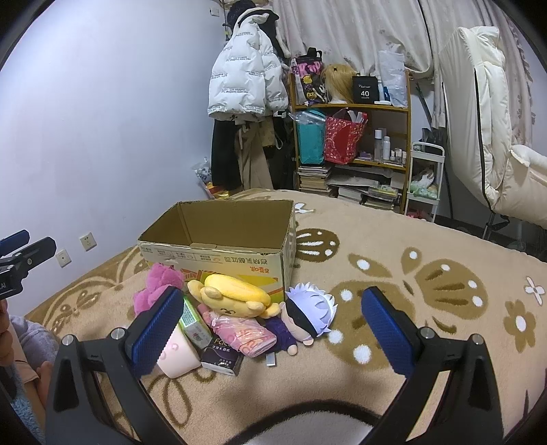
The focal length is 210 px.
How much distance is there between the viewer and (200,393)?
18.6 cm

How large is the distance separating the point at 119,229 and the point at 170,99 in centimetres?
87.1

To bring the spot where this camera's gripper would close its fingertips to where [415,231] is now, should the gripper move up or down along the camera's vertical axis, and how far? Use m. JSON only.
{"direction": "up", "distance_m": 0.026}

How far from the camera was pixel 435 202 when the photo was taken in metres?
0.853

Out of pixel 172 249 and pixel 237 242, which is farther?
pixel 237 242

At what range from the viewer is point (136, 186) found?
1.062 m

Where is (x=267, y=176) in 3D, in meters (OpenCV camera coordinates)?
(-0.036, -0.324, 1.330)

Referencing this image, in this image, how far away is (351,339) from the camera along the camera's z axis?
0.241 m

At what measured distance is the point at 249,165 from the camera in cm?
131.3

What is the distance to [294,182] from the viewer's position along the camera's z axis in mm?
1371

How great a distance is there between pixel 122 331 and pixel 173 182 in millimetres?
1372

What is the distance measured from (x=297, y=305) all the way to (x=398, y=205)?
1.116 metres

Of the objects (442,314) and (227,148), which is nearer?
(442,314)

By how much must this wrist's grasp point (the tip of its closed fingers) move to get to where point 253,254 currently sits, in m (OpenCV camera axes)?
(-0.025, -0.004, 0.125)

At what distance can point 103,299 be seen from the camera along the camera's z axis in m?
0.310

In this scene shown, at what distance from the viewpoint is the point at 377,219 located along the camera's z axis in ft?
1.660

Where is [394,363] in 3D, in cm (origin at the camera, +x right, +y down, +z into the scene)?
(5.0, 5.6, 6.3)

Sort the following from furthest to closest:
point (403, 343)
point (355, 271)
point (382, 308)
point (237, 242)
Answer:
point (237, 242) > point (355, 271) > point (382, 308) > point (403, 343)

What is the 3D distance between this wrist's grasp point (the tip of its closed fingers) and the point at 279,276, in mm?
144

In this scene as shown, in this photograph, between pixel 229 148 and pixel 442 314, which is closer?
pixel 442 314

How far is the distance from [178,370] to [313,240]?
35.0 centimetres

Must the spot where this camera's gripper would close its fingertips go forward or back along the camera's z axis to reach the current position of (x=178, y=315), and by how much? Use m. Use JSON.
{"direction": "back", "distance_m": 0.035}

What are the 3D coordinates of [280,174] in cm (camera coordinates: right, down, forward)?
(5.1, -34.4, 136.2)

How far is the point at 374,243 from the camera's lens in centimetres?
41.3

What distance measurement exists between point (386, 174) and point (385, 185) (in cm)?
6.9

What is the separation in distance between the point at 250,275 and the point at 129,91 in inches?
51.00

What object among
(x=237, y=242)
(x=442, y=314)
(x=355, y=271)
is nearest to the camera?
(x=442, y=314)
